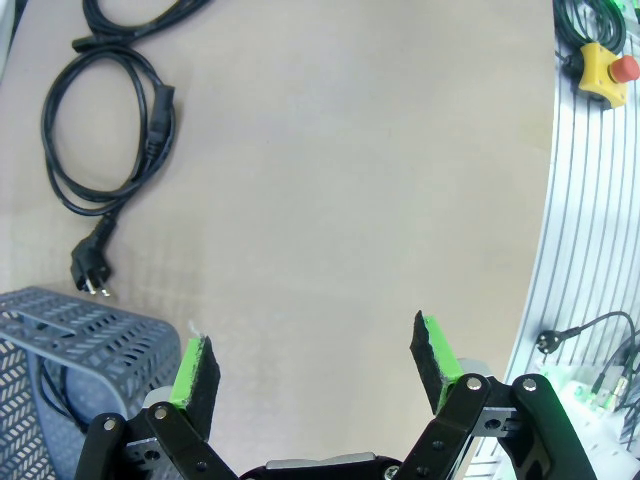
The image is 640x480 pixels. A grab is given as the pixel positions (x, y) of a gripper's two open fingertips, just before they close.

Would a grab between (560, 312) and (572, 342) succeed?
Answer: Yes

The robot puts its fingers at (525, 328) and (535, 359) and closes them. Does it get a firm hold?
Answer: No

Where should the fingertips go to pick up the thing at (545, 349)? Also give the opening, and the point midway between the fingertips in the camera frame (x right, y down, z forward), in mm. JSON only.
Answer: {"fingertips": [[552, 313], [562, 344]], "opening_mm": 60, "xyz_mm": [347, 123, 443]}

